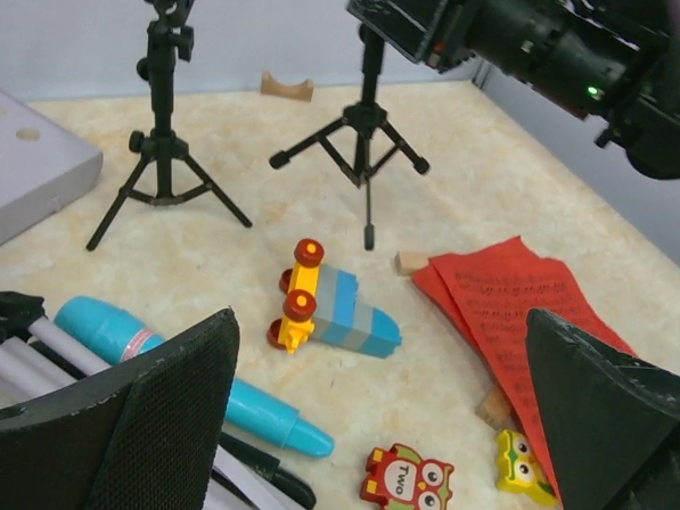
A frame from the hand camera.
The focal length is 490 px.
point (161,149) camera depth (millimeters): 476
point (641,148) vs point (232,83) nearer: point (641,148)
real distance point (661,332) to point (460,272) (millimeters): 282
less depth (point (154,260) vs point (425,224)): point (154,260)
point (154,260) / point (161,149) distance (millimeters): 106
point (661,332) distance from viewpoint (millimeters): 588
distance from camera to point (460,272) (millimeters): 557
